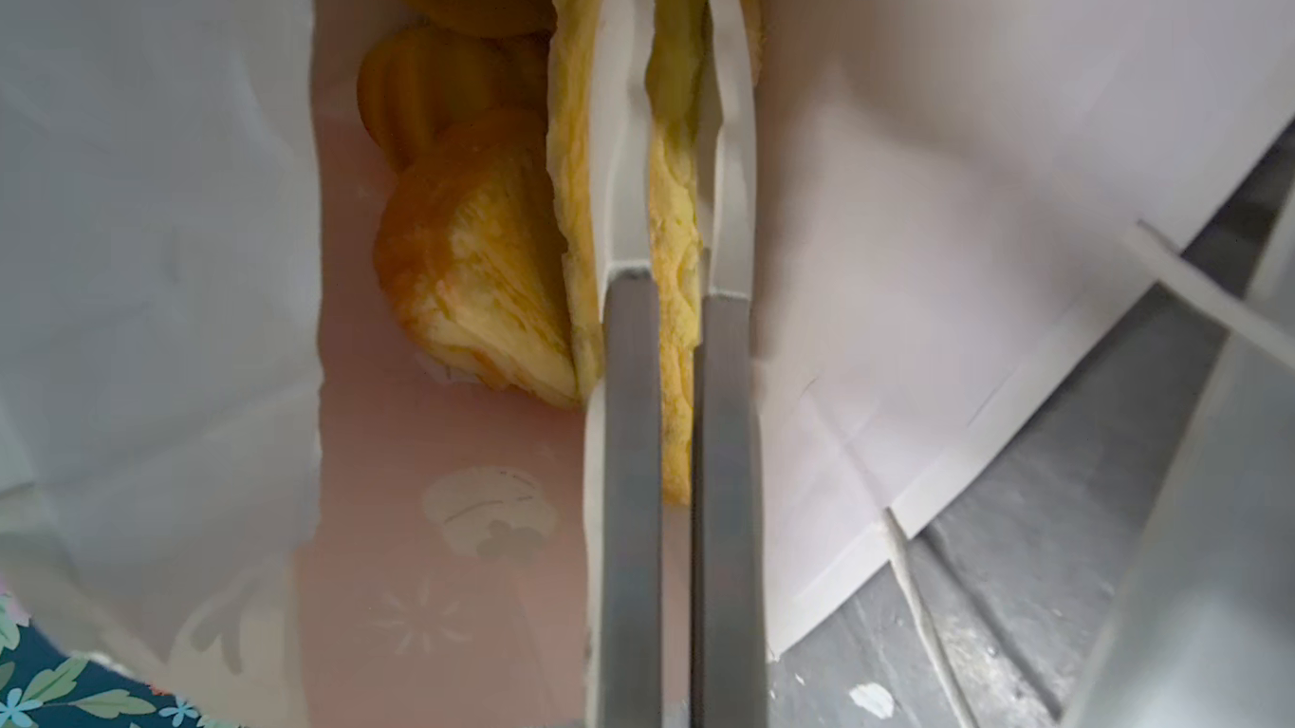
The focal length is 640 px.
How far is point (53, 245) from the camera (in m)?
0.08
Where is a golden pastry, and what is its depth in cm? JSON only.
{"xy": [466, 244], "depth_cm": 14.2}
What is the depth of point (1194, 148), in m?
0.11
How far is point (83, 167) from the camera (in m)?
0.08
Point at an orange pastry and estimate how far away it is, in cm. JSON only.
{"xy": [434, 78], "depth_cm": 16.8}
